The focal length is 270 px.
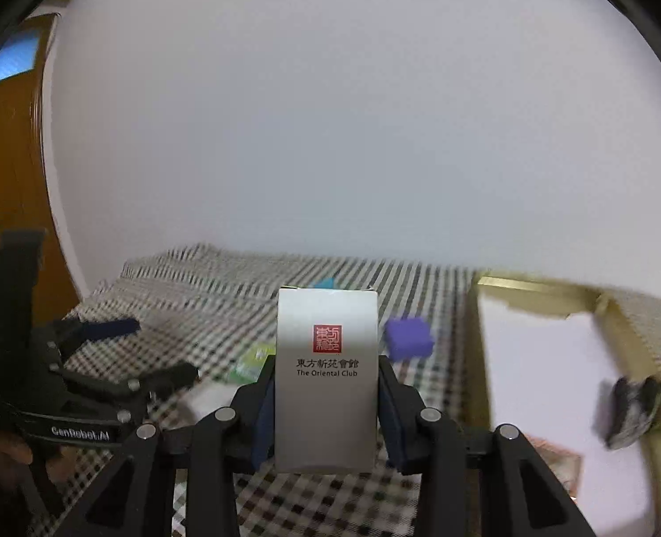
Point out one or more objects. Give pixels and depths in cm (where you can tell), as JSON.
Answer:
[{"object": "gold tray", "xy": [539, 288]}, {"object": "tall grey carton", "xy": [326, 385], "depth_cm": 9.9}, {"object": "pinkish card", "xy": [556, 465]}]

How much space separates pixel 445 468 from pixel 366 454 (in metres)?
0.047

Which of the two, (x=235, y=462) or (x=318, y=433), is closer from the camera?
(x=235, y=462)

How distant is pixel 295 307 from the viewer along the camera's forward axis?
10.9 cm

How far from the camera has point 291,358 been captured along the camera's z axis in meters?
0.102

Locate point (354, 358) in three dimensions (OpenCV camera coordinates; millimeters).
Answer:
(10, 35, 103)

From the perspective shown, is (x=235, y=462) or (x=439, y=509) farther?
(x=235, y=462)

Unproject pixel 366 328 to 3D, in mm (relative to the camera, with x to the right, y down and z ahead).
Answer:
(14, 24, 107)

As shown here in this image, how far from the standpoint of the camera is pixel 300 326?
4.18 inches

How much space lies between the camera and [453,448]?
58 millimetres

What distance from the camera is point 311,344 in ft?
0.340

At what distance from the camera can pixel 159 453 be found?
0.053 metres

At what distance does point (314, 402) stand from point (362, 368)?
0.076ft

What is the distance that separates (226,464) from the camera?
57mm

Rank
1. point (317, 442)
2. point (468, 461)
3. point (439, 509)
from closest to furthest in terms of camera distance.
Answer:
1. point (439, 509)
2. point (468, 461)
3. point (317, 442)

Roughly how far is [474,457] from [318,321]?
77 millimetres

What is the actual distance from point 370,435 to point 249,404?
0.049 metres

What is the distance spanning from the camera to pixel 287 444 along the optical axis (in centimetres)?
8.9
